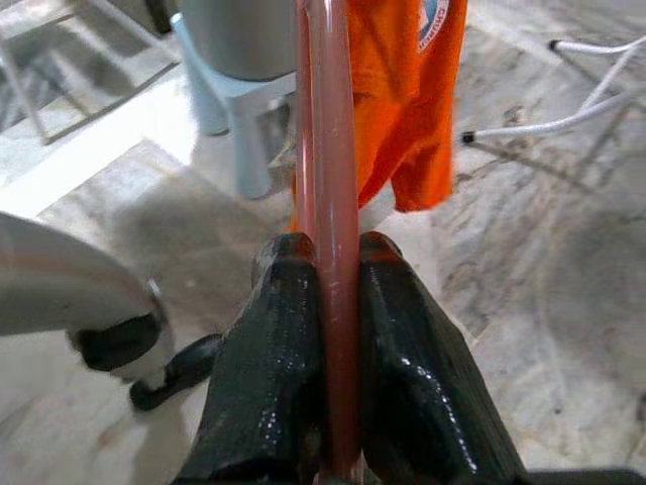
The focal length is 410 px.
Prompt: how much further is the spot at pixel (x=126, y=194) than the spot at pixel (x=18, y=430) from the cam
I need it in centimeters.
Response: 22 cm

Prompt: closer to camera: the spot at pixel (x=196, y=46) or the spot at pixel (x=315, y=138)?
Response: the spot at pixel (x=315, y=138)

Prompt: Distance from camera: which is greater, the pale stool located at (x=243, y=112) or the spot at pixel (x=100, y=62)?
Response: the spot at pixel (x=100, y=62)

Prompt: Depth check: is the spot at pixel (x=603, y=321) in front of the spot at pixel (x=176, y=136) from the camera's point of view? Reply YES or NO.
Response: YES

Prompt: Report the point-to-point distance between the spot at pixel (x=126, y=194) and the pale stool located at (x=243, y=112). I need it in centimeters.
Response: 37 cm

